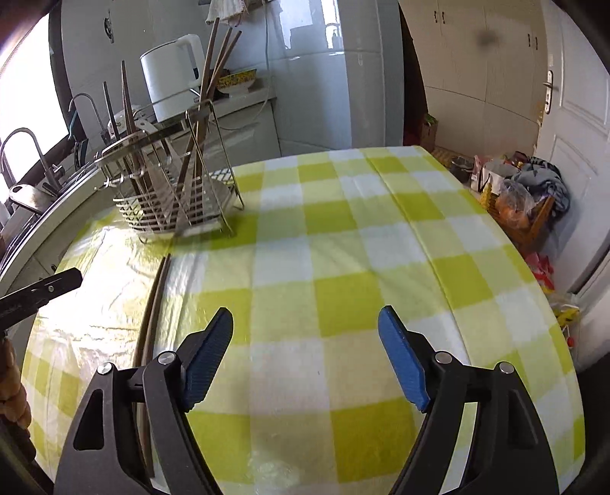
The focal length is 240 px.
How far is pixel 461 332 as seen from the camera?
0.156 metres

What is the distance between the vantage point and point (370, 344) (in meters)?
0.165

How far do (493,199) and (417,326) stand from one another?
1303 mm

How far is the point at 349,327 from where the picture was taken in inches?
6.99

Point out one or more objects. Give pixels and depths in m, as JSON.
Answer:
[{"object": "white kettle", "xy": [171, 76], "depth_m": 0.421}, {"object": "bowl", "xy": [236, 82], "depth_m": 0.550}]

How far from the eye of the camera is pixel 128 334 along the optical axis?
18.8 cm

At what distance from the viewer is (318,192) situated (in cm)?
31.1

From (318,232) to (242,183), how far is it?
179mm

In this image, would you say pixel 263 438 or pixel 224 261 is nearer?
pixel 263 438

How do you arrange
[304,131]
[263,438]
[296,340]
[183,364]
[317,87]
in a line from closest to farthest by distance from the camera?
[183,364], [263,438], [296,340], [317,87], [304,131]

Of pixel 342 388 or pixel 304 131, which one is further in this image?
pixel 304 131

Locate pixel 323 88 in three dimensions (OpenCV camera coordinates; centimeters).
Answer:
(4.6, -45.3, 53.7)

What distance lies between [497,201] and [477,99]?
4.008 feet

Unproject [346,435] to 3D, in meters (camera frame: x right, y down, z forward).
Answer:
(0.027, 0.123, 0.120)

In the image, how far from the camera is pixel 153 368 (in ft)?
0.203

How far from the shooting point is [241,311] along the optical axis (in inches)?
7.84

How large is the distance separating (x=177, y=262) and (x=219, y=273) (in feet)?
0.220

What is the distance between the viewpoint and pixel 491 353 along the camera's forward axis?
0.136 m
